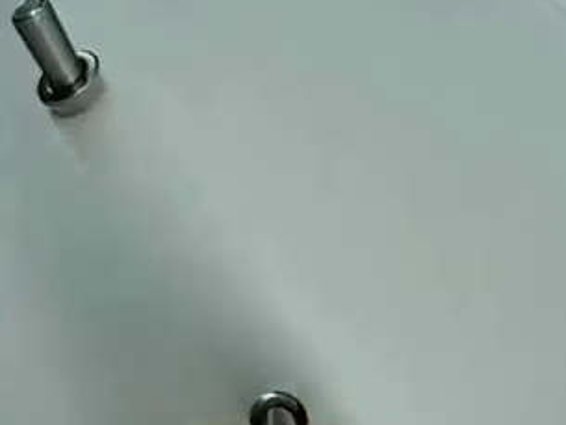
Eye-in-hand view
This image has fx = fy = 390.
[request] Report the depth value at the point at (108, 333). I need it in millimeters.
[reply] Its depth is about 141 mm.
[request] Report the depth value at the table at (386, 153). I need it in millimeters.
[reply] Its depth is about 178 mm.
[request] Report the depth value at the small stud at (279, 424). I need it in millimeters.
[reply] Its depth is about 117 mm.
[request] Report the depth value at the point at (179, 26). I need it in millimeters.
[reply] Its depth is about 211 mm.
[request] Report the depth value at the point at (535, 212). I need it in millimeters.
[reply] Its depth is about 170 mm.
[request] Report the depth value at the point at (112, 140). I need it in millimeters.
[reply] Its depth is about 177 mm.
